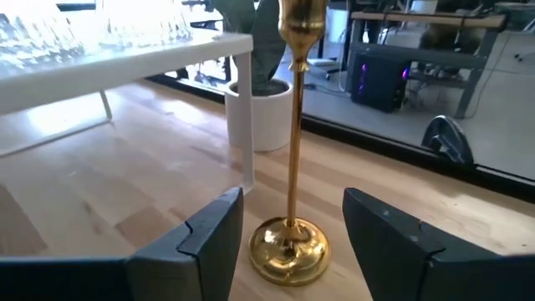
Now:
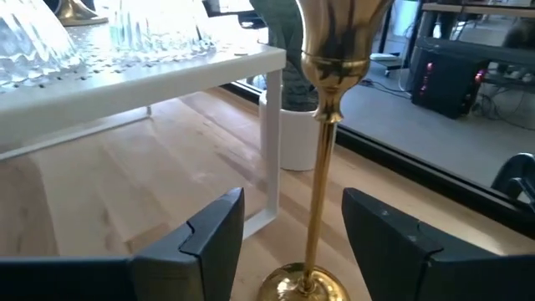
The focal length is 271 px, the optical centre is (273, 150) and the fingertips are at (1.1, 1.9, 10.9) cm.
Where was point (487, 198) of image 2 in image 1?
[417, 152]
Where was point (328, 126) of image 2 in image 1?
[298, 74]
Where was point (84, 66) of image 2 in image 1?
[81, 49]
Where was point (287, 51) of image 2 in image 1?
[253, 37]
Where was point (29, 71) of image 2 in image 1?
[33, 51]
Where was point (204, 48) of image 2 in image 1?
[180, 35]
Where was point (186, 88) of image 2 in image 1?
[173, 64]
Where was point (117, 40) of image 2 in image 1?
[102, 31]
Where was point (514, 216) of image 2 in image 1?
[437, 162]
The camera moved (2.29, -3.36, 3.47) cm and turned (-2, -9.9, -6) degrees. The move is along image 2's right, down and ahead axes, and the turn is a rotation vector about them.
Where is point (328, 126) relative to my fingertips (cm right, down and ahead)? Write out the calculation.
Match in image 1: (298, 74)
Lens distortion: small
Without the rotation = (298, 74) rotated by (2, 9.9, 6) degrees = (356, 67)
Shift in y = 67 - 126 = -59 px
Pixels from centre = 67 - 150 = -83 px
Depth = (focal length * move down - pixels from centre * move ahead) / shift = (271 * (-3.36) - (-83) * 3.47) / (-59) = (-910.56 - (-288.01)) / (-59) = -622.55 / (-59) = 10.6 cm
Right of the camera = (x - centre x) * depth / focal length = (328 - 273) * 10.6 / 271 = 2.2 cm
Down from the camera = (y - centre y) * depth / focal length = (126 - 150) * 10.6 / 271 = -0.9 cm
Offset = (right, down, depth) - fingertips = (2.2, -0.9, 10.6) - (1.1, 1.9, 10.9) = (1.1, -2.8, -0.3) cm
Between the fingers? no
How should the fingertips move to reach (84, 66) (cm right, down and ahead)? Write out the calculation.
Match in image 1: (81, 49)
Lens distortion: small
Without the rotation = (81, 49) rotated by (2, 9.9, 6) degrees = (153, 33)
Shift in x = 153 - 84 = 69 px
Pixels from centre = 153 - 273 = -120 px
Depth = (focal length * move right - pixels from centre * move ahead) / shift = (271 * 2.29 - (-120) * 3.47) / 69 = (620.59 - (-416.4)) / 69 = 1036.99 / 69 = 15.0 cm
Right of the camera ~ -10.6 cm
Down from the camera ~ -4.7 cm
Offset = (right, down, depth) - fingertips = (-10.6, -4.7, 15.0) - (1.1, 1.9, 10.9) = (-11.7, -6.6, 4.1) cm
Between the fingers? no
